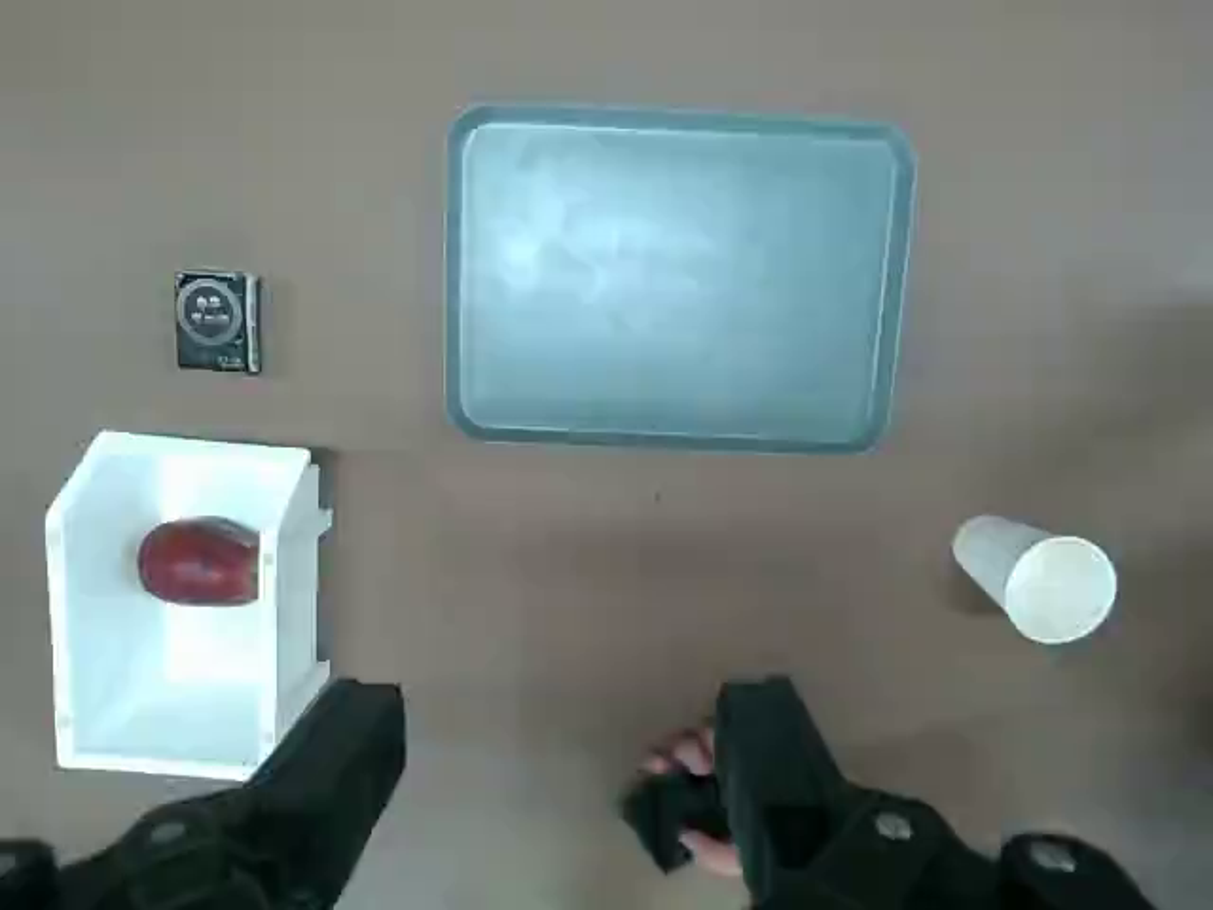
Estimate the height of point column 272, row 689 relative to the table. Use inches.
4.2

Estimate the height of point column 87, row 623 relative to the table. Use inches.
3.5

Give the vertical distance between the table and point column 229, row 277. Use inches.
0.9

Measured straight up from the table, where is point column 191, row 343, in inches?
0.8

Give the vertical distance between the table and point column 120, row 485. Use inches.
2.0

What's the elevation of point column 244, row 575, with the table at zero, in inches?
2.2

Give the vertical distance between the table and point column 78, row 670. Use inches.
3.8

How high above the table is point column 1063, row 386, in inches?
0.0

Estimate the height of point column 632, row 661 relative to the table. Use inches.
0.0

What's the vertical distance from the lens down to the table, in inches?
22.9

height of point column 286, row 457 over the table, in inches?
2.3

